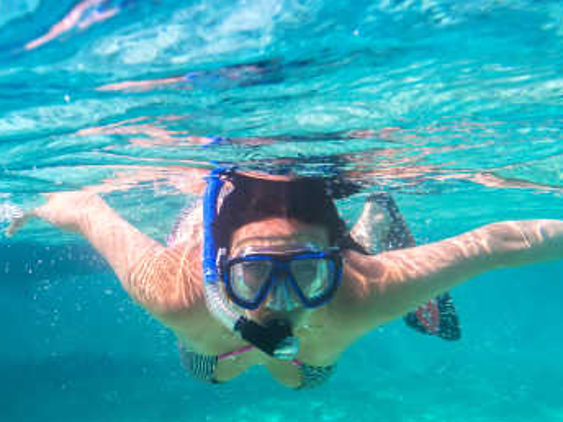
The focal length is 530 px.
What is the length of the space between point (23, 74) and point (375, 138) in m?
6.66

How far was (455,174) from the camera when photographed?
1646cm

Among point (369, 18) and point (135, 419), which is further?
point (135, 419)

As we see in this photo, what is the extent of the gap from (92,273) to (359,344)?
2520cm

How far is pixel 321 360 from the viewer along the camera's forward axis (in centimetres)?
463

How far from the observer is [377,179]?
15.1m

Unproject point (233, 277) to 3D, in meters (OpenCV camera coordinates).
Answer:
(-0.33, 0.43, 3.38)

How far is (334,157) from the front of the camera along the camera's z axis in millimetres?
12141

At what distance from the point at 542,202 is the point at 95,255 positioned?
64.3 ft

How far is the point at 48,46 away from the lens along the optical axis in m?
6.14

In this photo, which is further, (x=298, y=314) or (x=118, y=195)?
(x=118, y=195)

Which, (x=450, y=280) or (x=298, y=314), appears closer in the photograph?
(x=298, y=314)

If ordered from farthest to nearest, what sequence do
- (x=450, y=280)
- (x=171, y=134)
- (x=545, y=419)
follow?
(x=545, y=419) > (x=171, y=134) > (x=450, y=280)

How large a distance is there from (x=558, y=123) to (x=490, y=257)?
316 inches

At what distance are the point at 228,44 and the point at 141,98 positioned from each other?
6.43ft

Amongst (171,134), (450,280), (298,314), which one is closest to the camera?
(298,314)

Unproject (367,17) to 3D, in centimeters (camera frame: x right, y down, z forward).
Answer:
(79, -205, 657)

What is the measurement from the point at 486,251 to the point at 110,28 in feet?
14.4

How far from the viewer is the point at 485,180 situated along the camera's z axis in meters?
18.3

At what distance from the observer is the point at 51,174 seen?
473 inches

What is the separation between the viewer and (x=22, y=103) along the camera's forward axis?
25.2 feet

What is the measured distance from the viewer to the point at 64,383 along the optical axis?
21925 millimetres

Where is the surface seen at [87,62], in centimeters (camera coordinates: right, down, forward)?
(-252, -190, 666)
